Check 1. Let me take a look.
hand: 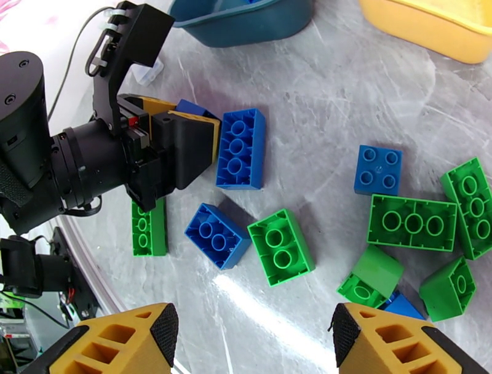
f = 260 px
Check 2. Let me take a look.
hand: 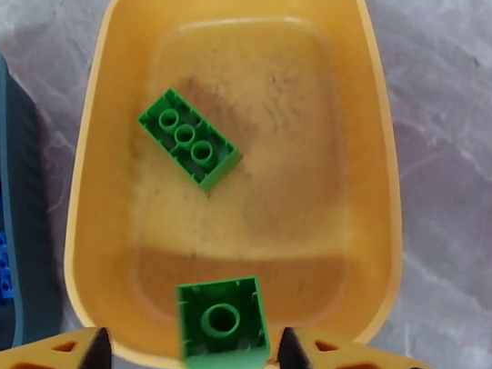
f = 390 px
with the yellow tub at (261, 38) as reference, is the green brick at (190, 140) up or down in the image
down

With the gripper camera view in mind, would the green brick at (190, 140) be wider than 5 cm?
nope

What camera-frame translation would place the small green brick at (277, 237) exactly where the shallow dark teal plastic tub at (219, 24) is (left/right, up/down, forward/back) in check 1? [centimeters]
left by 5.0 cm / up by 18.9 cm / forward by 1.6 cm

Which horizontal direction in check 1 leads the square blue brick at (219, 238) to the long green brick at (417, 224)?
right

